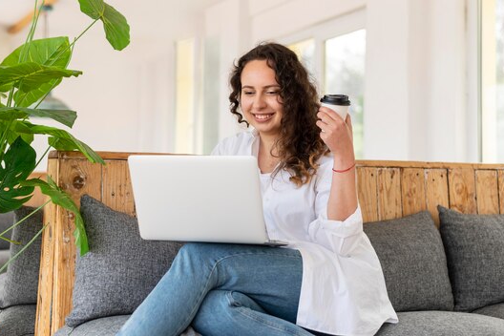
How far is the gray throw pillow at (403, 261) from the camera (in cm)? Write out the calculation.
Edges: (399, 217), (419, 311)
Real span ~ 31.8 cm
Span in the image = sqrt((419 - 399)**2 + (311 - 217)**2) = 96 px
Focal length ~ 670 px
Depth = focal length * real span / span in the image = 670 * 31.8 / 96 = 221.9 cm
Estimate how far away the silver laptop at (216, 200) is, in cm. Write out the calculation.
Edges: (128, 157), (286, 244)
Real span ~ 42.6 cm
Span in the image = sqrt((286 - 128)**2 + (244 - 157)**2) = 180 px
Depth = focal length * real span / span in the image = 670 * 42.6 / 180 = 158.6 cm
